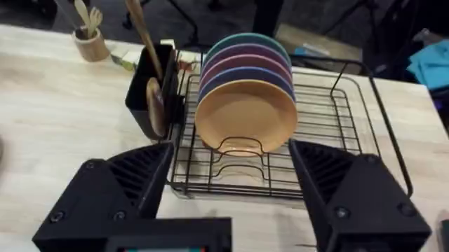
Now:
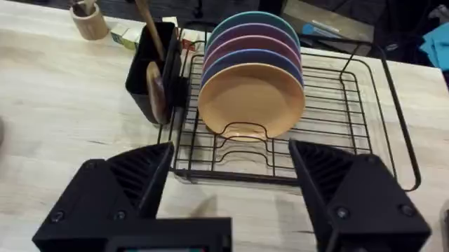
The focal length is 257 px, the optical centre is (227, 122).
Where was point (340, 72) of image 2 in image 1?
[331, 89]
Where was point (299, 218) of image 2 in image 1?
[297, 232]
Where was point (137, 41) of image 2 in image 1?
[136, 62]
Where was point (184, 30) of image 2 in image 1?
[181, 52]
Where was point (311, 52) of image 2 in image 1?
[302, 71]
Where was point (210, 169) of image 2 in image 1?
[207, 182]
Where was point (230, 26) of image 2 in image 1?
[226, 46]
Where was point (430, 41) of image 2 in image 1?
[416, 62]
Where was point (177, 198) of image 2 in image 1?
[174, 213]
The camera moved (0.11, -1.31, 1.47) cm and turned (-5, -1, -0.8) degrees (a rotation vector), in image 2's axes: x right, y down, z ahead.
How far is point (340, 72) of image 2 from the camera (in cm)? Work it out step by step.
In image 1: (331, 89)
Lens distortion: small
With the camera's turn undone = (331, 89) rotated by (5, 1, 0.8) degrees = (338, 67)
Disparity in y = 67 - 72 = -5 px, too small to triangulate
Depth ~ 60.4 cm
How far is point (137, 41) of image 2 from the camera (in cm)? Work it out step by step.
In image 1: (136, 62)
Lens distortion: small
With the camera's turn undone = (136, 62) rotated by (5, 1, 0.8) degrees = (140, 37)
Disparity in y = 37 - 41 = -4 px, too small to triangulate
Depth ~ 55.3 cm
